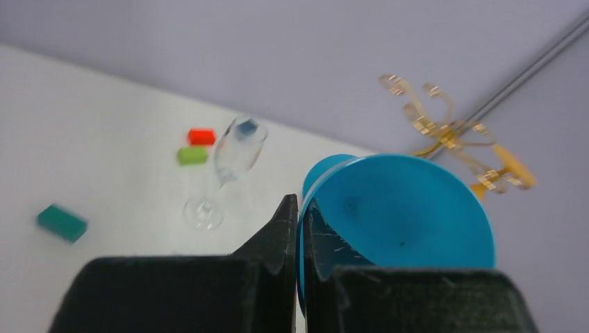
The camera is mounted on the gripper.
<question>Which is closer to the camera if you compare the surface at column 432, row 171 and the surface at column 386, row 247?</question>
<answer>It's the surface at column 432, row 171.</answer>
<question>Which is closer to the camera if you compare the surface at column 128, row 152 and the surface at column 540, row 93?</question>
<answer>It's the surface at column 128, row 152.</answer>
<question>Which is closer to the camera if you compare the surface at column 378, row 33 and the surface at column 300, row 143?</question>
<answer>It's the surface at column 378, row 33.</answer>
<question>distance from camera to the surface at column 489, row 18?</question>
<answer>69.3 cm.</answer>
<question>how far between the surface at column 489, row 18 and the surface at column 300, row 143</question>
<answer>roughly 53.6 cm</answer>
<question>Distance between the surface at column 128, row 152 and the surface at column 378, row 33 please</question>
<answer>About 57.6 cm.</answer>
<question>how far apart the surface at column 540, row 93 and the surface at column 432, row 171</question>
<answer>I'd say 89.8 cm.</answer>
